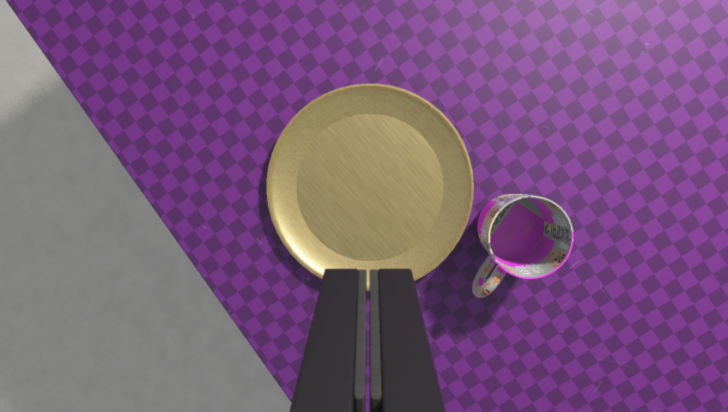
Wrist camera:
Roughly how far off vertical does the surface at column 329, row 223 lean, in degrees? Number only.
90
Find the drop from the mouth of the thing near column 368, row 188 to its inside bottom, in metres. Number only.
0.011
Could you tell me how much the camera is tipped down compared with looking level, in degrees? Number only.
84
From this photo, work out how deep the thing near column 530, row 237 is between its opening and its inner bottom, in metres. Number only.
0.068
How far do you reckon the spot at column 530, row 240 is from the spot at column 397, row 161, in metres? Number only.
0.150
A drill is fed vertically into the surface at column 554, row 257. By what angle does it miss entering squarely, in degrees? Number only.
88
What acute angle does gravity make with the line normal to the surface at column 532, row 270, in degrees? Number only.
89
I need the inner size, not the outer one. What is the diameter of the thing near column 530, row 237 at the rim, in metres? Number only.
0.068
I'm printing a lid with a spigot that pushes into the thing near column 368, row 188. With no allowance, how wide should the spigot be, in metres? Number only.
0.197
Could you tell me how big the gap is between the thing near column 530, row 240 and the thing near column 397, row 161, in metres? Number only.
0.010
